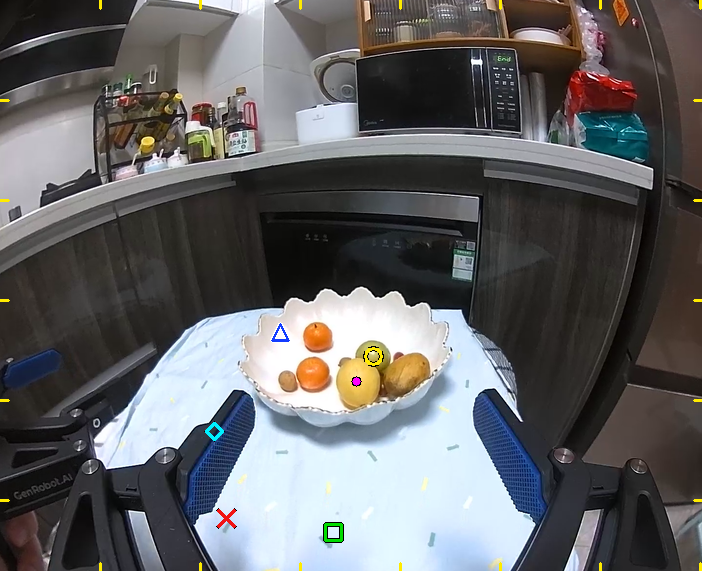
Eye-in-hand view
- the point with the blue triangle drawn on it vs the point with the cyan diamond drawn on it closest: The point with the cyan diamond drawn on it
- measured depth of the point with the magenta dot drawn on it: 338 mm
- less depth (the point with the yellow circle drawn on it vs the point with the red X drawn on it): The point with the red X drawn on it
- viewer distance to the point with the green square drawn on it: 205 mm
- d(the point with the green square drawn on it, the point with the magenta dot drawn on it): 175 mm
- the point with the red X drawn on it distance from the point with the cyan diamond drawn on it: 236 mm
